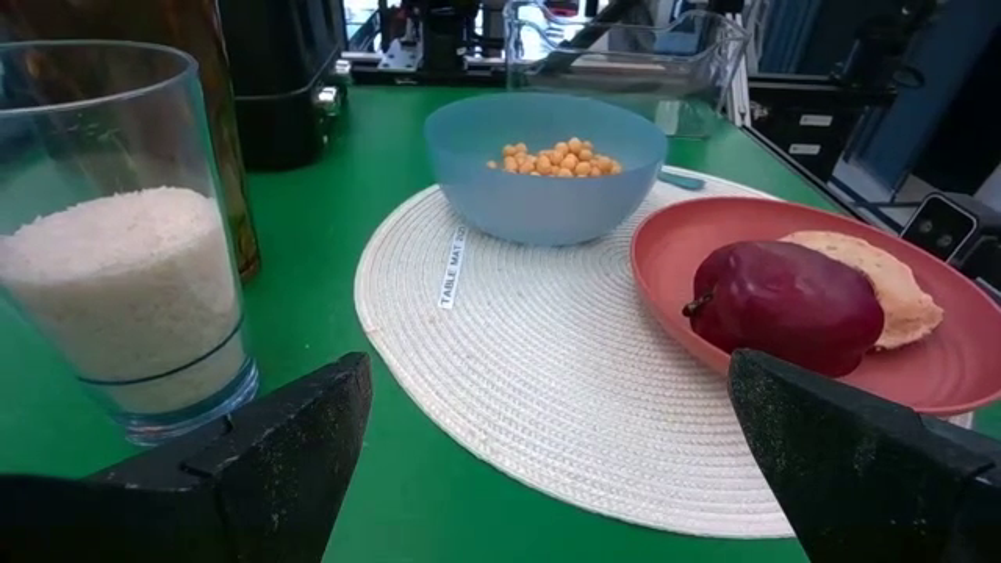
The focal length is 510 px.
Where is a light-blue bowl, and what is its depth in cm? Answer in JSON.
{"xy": [534, 210], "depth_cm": 31.1}
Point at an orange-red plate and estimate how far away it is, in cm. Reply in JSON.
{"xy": [936, 376], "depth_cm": 25.5}
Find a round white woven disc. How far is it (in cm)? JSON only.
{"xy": [548, 374], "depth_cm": 26.4}
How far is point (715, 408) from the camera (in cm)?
25.0
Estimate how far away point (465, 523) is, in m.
0.201
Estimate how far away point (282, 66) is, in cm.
40.9
